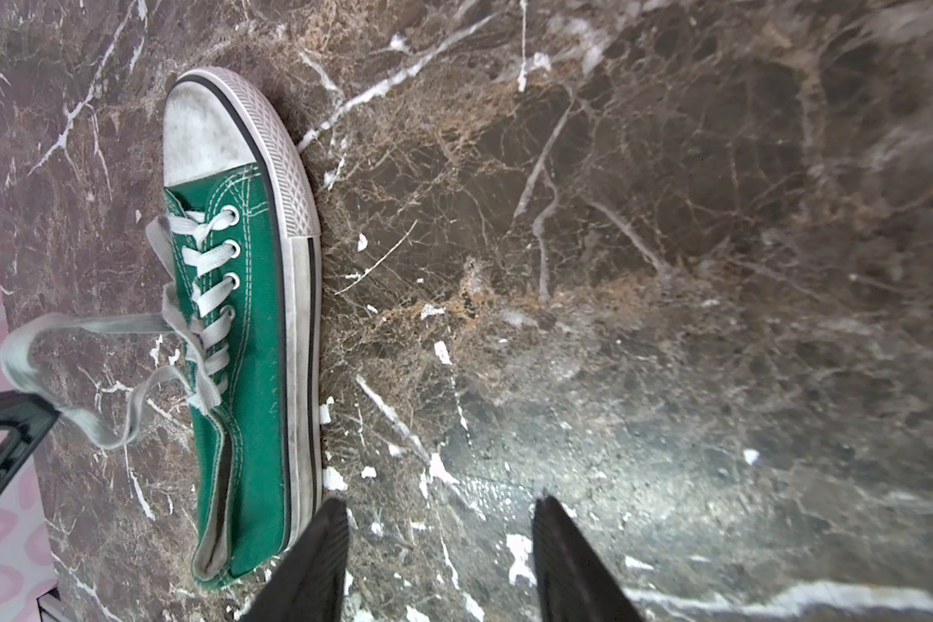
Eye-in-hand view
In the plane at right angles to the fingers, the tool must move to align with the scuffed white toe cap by 0.115 m left and 0.053 m up.
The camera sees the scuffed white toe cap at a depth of 0.208 m.
